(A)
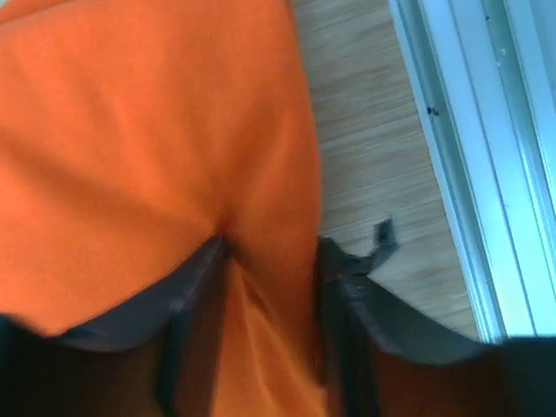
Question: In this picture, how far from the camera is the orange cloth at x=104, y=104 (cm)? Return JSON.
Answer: {"result_cm": 14.2}

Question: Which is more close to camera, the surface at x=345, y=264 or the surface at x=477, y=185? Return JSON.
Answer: {"result": "surface at x=345, y=264"}

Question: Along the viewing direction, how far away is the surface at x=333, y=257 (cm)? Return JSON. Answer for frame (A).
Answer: {"result_cm": 12.7}

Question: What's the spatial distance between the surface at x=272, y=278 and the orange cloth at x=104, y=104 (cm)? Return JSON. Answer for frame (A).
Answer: {"result_cm": 7.1}

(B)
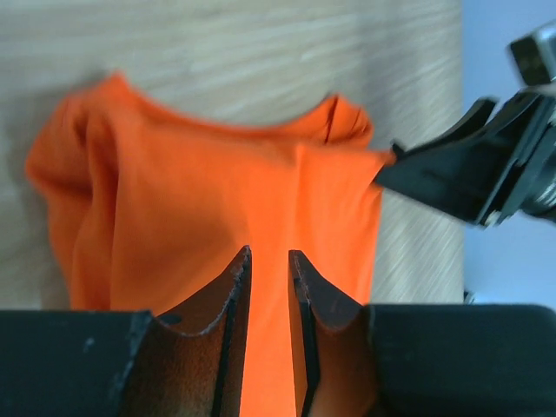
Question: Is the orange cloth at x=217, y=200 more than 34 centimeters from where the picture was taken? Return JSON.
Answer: {"result": false}

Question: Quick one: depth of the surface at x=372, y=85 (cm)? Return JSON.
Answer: {"result_cm": 31.2}

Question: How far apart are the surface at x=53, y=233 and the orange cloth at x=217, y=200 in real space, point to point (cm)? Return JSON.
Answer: {"result_cm": 7.1}

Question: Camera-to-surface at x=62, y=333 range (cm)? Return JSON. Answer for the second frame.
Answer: {"result_cm": 3.2}

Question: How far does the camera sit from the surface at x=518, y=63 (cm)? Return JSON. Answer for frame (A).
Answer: {"result_cm": 15.3}

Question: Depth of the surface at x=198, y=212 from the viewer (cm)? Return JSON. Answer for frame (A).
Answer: {"result_cm": 14.8}

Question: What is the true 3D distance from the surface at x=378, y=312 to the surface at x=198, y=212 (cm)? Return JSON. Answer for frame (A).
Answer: {"result_cm": 7.6}

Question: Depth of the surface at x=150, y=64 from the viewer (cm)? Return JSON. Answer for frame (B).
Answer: {"result_cm": 16.0}

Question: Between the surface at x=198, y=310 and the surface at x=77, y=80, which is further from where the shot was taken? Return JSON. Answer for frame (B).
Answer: {"result": "surface at x=77, y=80"}

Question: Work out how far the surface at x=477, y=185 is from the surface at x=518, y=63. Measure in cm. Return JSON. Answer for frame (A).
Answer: {"result_cm": 4.1}

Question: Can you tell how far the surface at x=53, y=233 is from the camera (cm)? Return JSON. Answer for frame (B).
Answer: {"result_cm": 13.7}

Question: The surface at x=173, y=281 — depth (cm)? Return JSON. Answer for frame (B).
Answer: {"result_cm": 15.9}

